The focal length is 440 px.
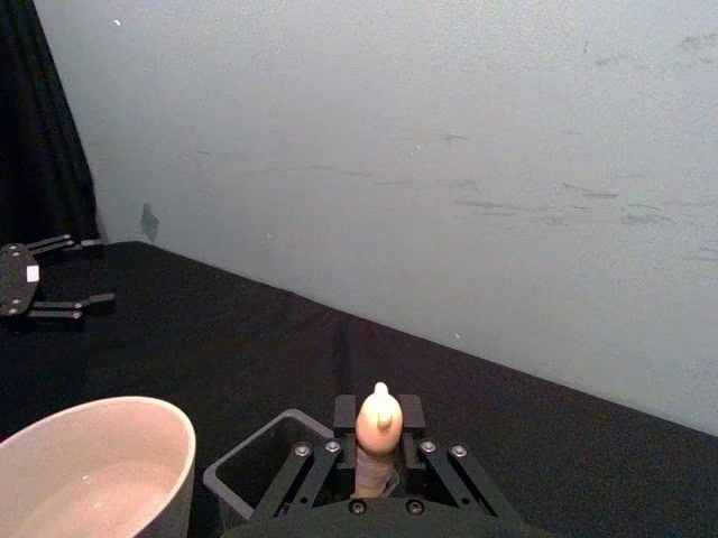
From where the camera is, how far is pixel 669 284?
13.25 inches

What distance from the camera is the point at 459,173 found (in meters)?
0.412

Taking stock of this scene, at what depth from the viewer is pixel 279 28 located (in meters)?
0.483

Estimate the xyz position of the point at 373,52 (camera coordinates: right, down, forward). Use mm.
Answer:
(16, -210, 425)

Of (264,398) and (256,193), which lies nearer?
(264,398)

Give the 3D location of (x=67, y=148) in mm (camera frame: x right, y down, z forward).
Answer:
(-570, -239, 865)

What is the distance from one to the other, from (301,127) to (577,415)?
40.8 cm

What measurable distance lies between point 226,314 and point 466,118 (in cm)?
36.9

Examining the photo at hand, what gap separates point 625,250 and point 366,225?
257 mm

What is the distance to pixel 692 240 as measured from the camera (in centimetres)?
31.8

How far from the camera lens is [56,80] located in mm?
835

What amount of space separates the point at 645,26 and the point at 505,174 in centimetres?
13.8

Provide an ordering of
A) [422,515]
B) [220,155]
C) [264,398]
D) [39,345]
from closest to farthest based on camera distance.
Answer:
[422,515]
[264,398]
[39,345]
[220,155]

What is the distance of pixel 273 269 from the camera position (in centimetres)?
63.2

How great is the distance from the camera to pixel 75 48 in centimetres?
76.6

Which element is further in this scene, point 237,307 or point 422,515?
point 237,307

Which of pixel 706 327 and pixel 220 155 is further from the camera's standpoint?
pixel 220 155

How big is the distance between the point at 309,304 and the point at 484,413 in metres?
0.272

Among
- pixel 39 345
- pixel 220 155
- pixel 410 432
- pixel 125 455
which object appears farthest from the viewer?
pixel 220 155

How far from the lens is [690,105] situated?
0.294 meters

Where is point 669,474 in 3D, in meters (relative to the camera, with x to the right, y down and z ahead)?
(0.223, 0.147, 0.312)

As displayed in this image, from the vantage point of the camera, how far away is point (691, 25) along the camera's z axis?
0.923ft

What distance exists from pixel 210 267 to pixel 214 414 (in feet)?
1.177
